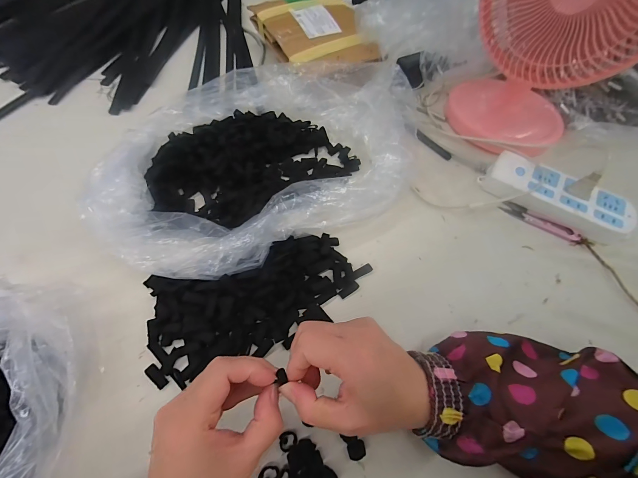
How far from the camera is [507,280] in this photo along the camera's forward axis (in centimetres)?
34.3

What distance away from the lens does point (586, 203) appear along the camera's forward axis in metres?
0.38

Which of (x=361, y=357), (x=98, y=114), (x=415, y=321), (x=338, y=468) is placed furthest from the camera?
(x=98, y=114)

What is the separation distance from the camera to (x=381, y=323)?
32.1 cm

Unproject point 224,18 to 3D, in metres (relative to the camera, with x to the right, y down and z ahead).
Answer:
(-0.217, -0.506, 0.648)

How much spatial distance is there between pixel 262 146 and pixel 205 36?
397mm

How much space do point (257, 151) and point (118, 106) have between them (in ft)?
0.94

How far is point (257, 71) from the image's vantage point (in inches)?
16.93

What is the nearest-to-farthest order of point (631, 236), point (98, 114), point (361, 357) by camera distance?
point (361, 357) < point (631, 236) < point (98, 114)

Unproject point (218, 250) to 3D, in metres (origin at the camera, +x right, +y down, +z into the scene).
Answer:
(-0.107, 0.012, 0.299)

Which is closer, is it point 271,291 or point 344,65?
point 271,291

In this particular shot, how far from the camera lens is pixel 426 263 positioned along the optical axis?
358mm

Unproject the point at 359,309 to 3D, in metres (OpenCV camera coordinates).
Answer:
(0.047, 0.081, 0.325)

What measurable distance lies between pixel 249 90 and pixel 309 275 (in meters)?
0.31

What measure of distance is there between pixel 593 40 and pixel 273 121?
40.8 centimetres

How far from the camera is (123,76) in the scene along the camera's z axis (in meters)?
0.52

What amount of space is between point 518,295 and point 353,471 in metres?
0.26

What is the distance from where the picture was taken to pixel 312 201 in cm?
32.8

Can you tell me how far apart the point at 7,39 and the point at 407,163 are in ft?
2.70

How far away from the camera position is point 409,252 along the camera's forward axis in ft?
1.20

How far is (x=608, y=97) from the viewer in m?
0.52

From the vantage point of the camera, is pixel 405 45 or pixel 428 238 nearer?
pixel 428 238

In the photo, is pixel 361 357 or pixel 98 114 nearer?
pixel 361 357
